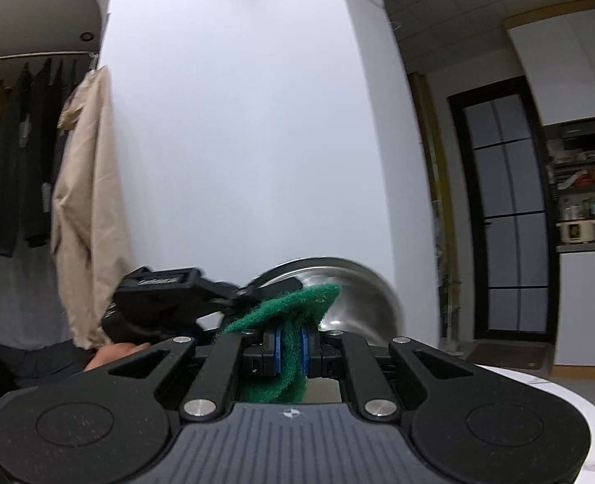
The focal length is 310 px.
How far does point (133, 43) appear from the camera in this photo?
73.8 cm

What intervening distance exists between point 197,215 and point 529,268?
2.13m

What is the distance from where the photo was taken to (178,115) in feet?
2.78

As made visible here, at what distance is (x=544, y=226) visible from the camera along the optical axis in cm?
161.3

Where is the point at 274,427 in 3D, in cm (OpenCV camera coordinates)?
(-0.4, 3.6, 5.2)

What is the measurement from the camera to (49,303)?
144.2 centimetres

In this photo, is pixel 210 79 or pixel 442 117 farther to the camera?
pixel 442 117

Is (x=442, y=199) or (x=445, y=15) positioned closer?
(x=445, y=15)

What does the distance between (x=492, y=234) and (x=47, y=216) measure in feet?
8.91

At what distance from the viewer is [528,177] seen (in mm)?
1676

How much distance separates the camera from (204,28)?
0.89 metres

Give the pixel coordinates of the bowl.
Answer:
[353,296]

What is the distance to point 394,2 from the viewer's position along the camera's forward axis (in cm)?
134.9

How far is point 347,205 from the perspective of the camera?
79.8cm

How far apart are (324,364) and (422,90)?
257.1 centimetres

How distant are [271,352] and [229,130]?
0.98 meters

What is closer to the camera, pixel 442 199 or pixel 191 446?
pixel 191 446

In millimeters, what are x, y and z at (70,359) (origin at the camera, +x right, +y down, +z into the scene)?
(-1367, 708, 1386)
